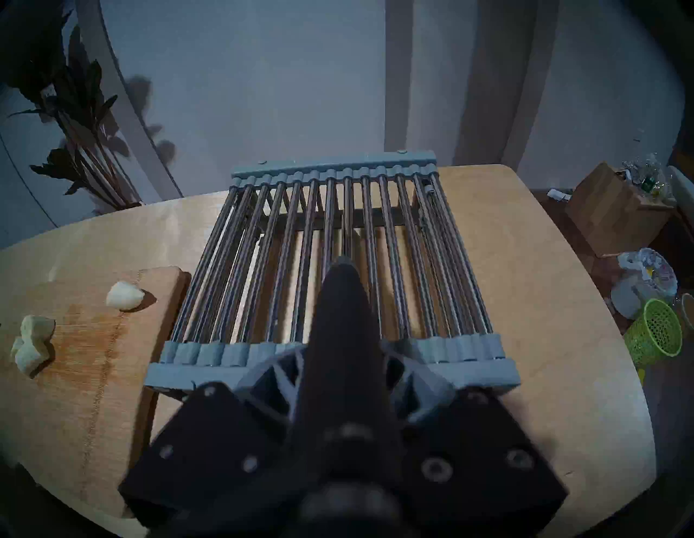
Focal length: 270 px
how far away is the spot at pixel 334,68 from the spot at pixel 222,160
(Unit: cm)
84.9 cm
What's the camera depth reading for the spot at pixel 565,418 in cm?
18.0 cm
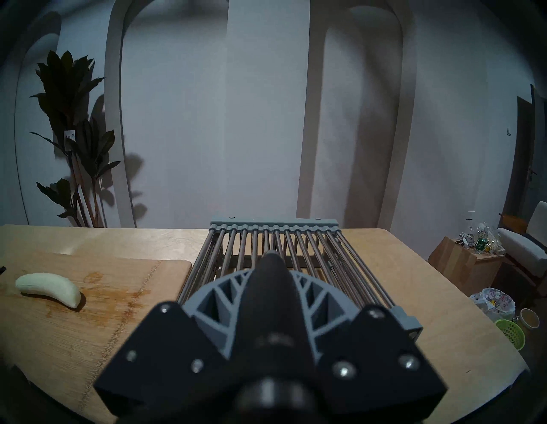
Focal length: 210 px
how far away is the spot at pixel 350,108 from the spot at pixel 305,52
(Unit: cm)
53.7 cm
What's the camera depth reading for the spot at pixel 206,132 in cm?
145.0 cm
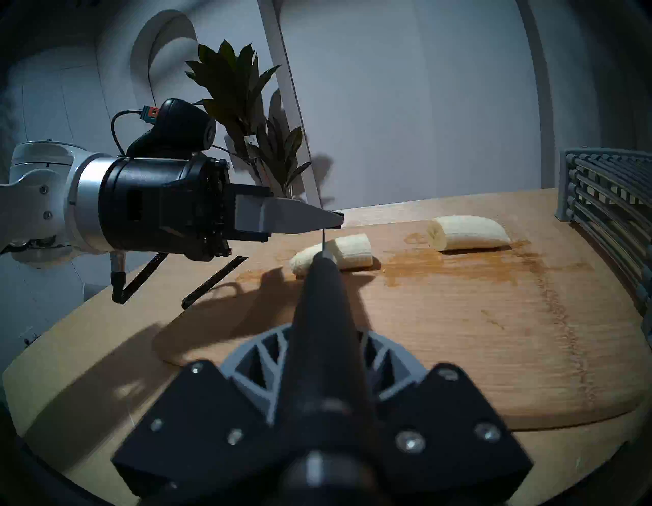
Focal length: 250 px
how far away is the spot at pixel 169,126 from the black bar handle seen at 208,282
(Unit: cm)
20.5 cm
What's the camera depth reading for the black bar handle seen at 208,282 in cm?
31.6 cm
